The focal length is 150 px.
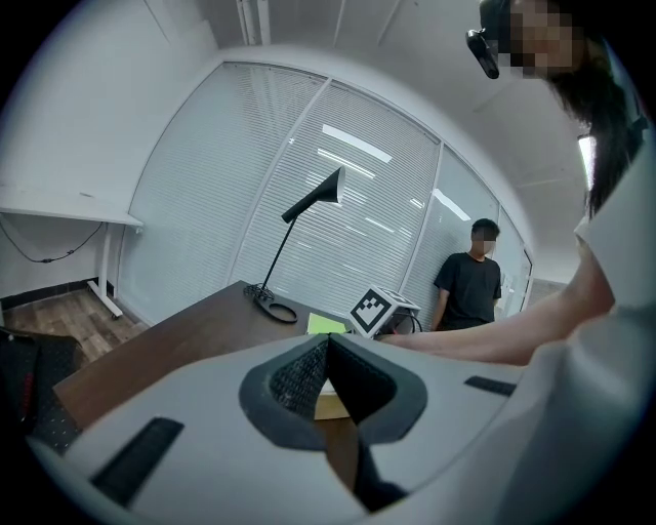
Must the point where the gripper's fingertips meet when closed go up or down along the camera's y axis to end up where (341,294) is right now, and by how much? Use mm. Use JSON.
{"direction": "down", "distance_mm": 157}

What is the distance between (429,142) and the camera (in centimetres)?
98.0

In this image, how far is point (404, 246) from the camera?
990mm

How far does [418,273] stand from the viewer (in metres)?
1.027

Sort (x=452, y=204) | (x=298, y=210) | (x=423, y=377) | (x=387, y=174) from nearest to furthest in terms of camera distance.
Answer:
(x=423, y=377) < (x=298, y=210) < (x=387, y=174) < (x=452, y=204)

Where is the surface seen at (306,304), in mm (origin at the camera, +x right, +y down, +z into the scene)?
(-121, 261, 903)

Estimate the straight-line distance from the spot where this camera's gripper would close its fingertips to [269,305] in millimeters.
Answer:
561

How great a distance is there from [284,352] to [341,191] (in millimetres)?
633

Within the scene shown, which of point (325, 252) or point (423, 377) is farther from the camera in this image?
point (325, 252)

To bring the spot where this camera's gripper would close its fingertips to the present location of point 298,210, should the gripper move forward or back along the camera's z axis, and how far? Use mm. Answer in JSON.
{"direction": "forward", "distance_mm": 486}

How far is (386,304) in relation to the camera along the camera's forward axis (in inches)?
8.11

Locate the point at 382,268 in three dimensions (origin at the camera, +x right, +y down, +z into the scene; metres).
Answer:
(0.362, 0.049, 0.971)

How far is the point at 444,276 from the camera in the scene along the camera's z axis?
0.987 m

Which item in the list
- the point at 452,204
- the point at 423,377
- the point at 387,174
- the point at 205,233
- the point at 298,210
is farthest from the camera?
the point at 452,204

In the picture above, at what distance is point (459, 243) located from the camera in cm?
108.4

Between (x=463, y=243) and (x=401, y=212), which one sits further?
(x=463, y=243)

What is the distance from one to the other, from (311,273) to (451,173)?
1.452 m

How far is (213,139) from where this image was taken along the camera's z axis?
73.6 centimetres

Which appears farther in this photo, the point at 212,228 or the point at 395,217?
the point at 395,217

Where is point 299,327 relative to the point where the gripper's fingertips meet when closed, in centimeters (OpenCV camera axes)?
(-11.1, 20.1, 44.4)

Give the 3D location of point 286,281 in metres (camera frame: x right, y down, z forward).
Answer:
(-0.237, 0.122, 0.880)

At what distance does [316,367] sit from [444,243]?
1.362m

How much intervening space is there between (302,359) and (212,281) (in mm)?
1025

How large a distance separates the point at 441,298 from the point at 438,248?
1.257 ft

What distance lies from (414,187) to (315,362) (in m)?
1.246

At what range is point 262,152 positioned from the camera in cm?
80.6

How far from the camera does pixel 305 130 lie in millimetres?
829
